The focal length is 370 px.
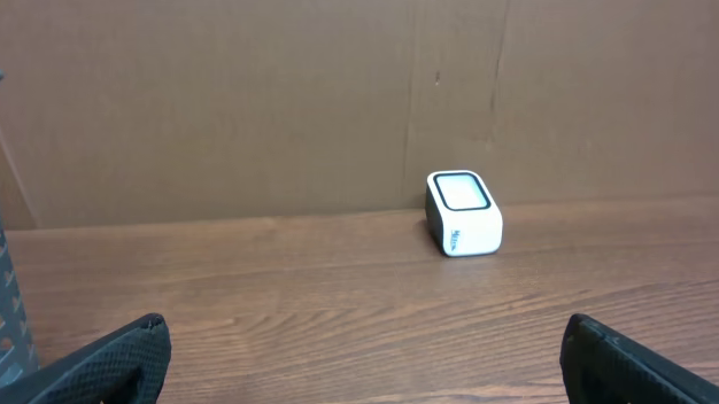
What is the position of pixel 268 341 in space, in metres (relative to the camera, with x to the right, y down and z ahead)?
(-0.098, 0.149, 0.397)

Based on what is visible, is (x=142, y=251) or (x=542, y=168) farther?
(x=542, y=168)

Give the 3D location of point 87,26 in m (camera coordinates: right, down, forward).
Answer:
(-0.389, -0.251, 0.527)

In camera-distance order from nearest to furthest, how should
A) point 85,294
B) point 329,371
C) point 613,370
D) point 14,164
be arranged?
point 613,370, point 329,371, point 85,294, point 14,164

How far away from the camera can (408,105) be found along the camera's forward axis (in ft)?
2.021

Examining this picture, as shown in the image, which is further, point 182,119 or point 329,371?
point 182,119

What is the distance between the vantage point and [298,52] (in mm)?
566

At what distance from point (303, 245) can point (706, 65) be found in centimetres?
75.4

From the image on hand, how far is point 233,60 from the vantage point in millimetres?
563

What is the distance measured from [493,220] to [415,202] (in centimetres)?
18.6

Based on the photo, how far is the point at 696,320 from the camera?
427 millimetres

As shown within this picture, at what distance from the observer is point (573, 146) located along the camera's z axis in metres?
0.679

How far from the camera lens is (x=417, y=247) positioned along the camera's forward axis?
56.9cm

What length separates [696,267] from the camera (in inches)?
20.52

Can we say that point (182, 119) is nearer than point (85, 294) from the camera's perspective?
No

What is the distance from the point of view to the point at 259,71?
22.54 inches

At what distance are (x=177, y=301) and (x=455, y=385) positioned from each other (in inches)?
13.16

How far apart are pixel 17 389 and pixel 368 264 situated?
477mm

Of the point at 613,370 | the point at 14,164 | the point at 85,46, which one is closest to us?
the point at 613,370

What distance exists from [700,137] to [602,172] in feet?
0.629

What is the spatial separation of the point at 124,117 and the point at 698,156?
103.8cm

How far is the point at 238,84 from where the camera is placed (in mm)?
578

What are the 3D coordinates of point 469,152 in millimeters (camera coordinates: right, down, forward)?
(194, -88, 662)
